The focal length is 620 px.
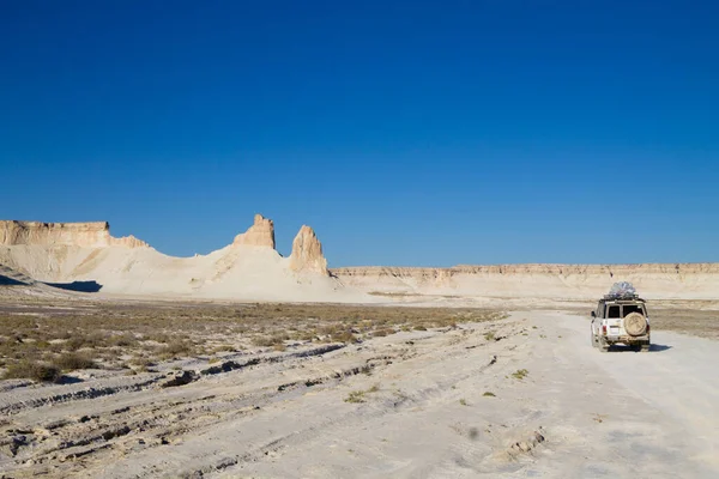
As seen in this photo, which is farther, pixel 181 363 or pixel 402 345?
pixel 402 345

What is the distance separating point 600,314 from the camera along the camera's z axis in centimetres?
2272

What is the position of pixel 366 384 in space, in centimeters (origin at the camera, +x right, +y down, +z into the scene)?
(15, 333, 1414)

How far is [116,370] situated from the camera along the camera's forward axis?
15805 mm

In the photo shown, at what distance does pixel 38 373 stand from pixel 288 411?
21.4 ft

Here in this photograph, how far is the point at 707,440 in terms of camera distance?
907 cm

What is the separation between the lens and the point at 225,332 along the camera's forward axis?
30.4 meters

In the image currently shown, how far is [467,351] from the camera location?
2325 cm

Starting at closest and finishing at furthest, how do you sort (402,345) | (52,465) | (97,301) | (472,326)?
(52,465) → (402,345) → (472,326) → (97,301)

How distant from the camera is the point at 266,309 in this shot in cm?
6488

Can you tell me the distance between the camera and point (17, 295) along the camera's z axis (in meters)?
79.9

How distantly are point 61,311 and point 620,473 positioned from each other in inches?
1971

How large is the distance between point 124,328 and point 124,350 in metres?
10.4

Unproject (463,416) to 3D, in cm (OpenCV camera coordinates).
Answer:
(181, 309, 1080)

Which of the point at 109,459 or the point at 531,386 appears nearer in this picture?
the point at 109,459

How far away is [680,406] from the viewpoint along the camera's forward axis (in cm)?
1184

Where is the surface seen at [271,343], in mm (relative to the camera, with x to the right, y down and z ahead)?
(-3511, 4132, 24625)

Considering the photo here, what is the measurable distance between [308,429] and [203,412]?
2.35 m

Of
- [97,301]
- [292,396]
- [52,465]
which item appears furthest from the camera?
[97,301]

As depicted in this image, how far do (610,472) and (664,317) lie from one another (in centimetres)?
5247

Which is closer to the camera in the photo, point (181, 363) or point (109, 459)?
point (109, 459)

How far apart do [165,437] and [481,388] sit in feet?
24.9

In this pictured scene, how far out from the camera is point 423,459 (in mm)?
7969
